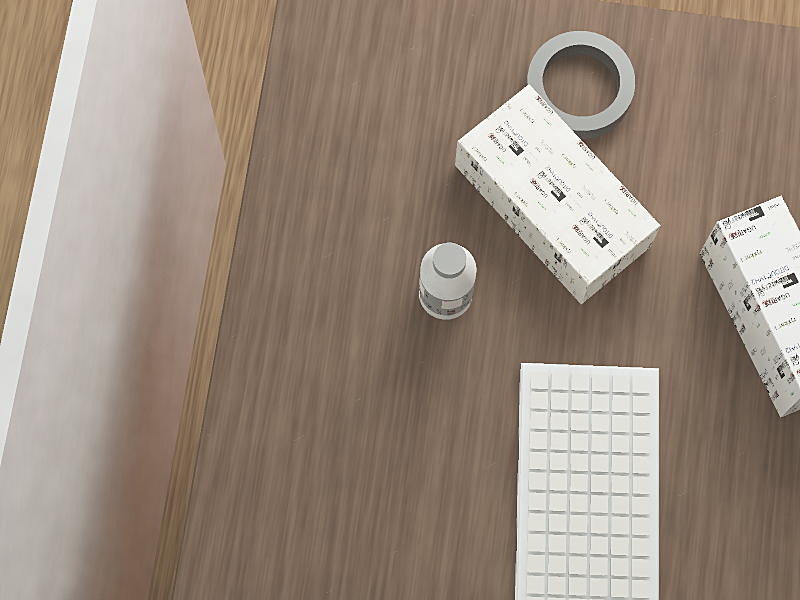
3D dist the box near <555, 194> to the bottle near <447, 281> - 0.14 metres
the keyboard near <587, 483> distance from lens - 1.65 metres
3D dist the keyboard near <587, 483> to point <711, 276> - 0.24 metres
the bottle near <447, 281> depth value - 1.62 metres
